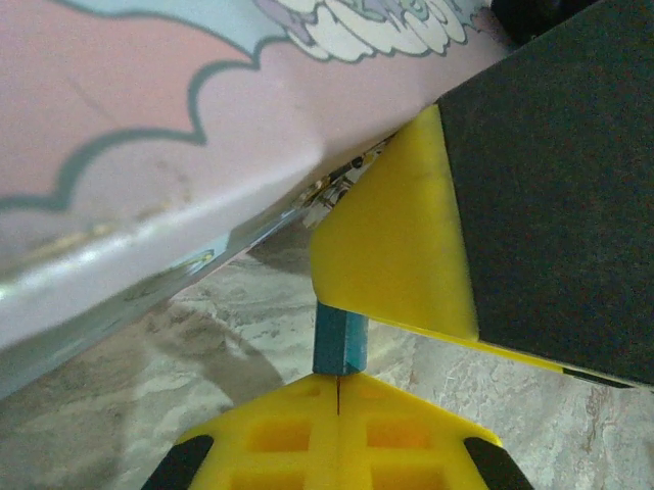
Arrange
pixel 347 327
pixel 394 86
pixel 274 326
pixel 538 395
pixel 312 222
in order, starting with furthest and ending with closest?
pixel 538 395 > pixel 312 222 > pixel 274 326 > pixel 347 327 > pixel 394 86

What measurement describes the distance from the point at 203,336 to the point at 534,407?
0.161 metres

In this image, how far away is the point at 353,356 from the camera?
8.5cm

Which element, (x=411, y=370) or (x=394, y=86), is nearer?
(x=394, y=86)

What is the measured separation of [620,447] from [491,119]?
0.259m

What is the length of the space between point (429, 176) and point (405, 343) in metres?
0.103

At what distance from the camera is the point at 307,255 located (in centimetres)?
13.7

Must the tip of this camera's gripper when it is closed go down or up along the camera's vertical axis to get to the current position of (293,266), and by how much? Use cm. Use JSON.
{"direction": "up", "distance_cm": 2.8}

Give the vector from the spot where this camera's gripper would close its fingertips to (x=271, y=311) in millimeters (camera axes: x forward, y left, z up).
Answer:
(26, 19, 15)

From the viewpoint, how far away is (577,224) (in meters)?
0.045

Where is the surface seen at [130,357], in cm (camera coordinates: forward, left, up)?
(9.0, 4.6, -2.5)

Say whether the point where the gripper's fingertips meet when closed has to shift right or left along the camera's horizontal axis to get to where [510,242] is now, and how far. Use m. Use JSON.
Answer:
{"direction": "right", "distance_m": 0.021}

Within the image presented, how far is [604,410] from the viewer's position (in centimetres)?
23.2

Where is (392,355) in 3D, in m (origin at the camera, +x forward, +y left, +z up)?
(0.142, -0.022, -0.039)

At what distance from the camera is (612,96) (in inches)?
1.69

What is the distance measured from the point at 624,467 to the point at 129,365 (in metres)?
0.260

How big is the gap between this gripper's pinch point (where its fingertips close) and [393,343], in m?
0.057

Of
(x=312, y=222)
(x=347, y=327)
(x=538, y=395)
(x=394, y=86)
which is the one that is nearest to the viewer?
(x=394, y=86)

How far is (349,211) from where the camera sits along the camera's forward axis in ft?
0.241

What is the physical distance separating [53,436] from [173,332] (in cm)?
3.1

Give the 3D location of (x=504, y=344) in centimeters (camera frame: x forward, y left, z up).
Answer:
(4.9, -2.1, -1.2)

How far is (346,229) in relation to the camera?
7.4 cm

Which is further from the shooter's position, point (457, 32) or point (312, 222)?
point (312, 222)

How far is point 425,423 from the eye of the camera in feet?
0.224

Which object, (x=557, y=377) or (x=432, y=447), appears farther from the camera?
(x=557, y=377)

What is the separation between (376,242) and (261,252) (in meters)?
0.066

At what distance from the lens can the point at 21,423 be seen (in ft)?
0.244
